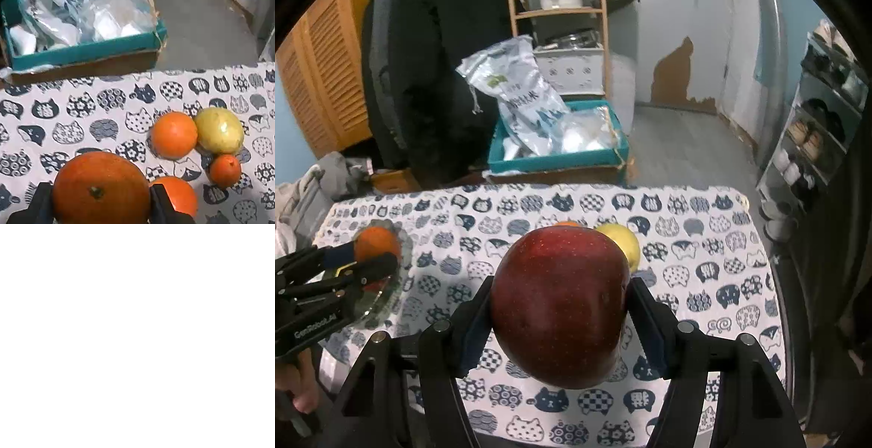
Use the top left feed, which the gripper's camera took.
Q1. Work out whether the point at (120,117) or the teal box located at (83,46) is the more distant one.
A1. the teal box located at (83,46)

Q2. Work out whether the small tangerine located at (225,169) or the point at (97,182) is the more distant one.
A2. the small tangerine located at (225,169)

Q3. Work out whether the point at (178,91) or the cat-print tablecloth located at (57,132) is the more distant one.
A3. the point at (178,91)

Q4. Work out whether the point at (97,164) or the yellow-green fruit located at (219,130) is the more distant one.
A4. the yellow-green fruit located at (219,130)

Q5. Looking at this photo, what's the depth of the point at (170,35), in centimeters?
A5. 126 cm

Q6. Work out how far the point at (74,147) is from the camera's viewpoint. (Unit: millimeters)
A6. 329 mm

